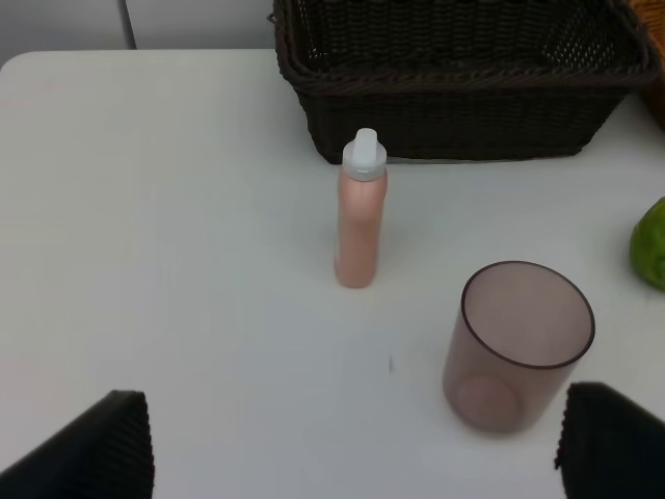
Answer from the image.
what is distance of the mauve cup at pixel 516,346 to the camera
401 millimeters
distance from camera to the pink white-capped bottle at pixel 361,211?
410 millimeters
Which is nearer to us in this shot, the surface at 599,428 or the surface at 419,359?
the surface at 599,428
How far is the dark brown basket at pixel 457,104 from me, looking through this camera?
497 millimeters
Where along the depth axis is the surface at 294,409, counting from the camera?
409 millimeters
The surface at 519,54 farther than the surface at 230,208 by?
146 millimeters
